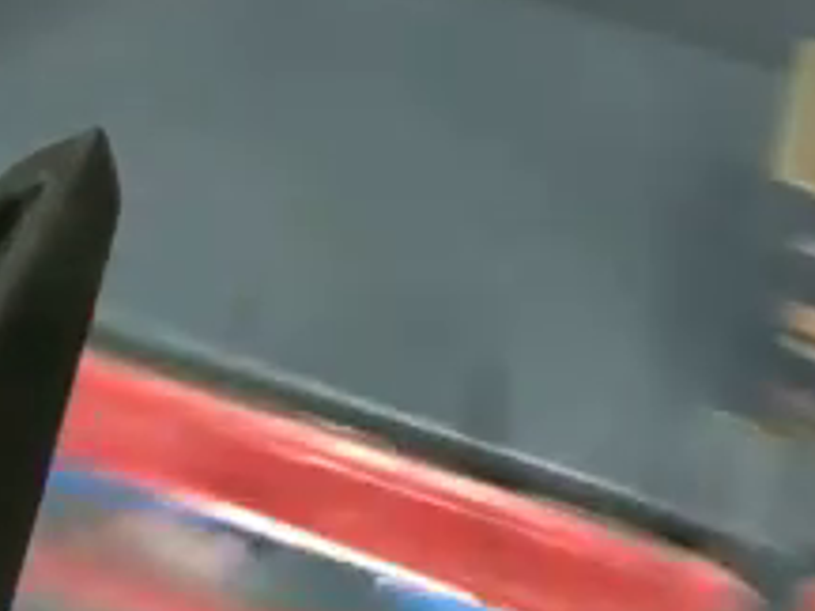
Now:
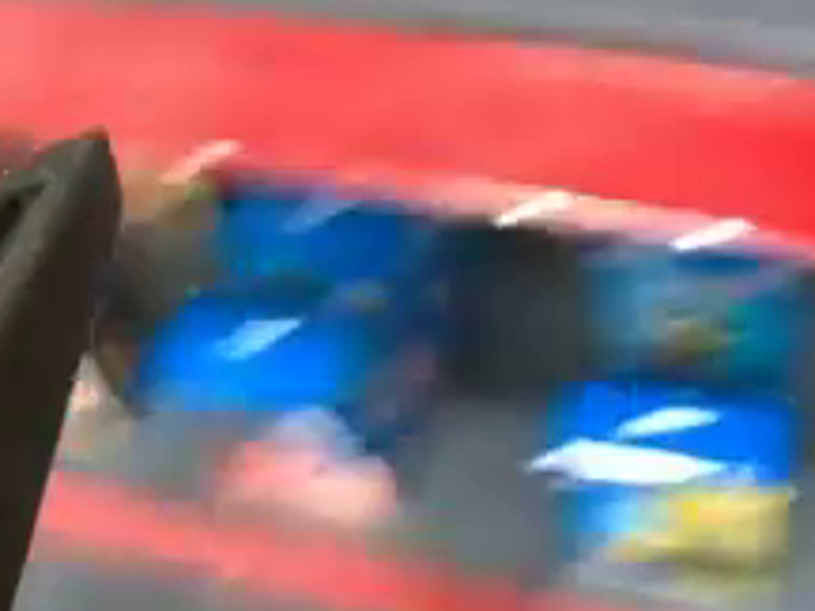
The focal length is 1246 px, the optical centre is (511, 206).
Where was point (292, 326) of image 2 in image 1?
hidden
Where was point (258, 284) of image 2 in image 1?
hidden
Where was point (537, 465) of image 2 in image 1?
hidden
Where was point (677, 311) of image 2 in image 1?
hidden
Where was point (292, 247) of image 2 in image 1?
hidden
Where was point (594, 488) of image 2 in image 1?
[430, 597]
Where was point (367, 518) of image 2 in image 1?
[219, 574]
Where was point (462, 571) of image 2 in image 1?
out of view
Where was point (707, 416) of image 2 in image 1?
hidden
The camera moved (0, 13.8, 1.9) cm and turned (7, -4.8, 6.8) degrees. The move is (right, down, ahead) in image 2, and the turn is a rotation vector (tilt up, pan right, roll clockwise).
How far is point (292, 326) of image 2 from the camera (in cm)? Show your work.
Same point in image 1: hidden, so can't triangulate
Depth ≈ 59.9 cm
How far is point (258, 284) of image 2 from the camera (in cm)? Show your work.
Same point in image 1: hidden, so can't triangulate
Depth ≈ 62.3 cm
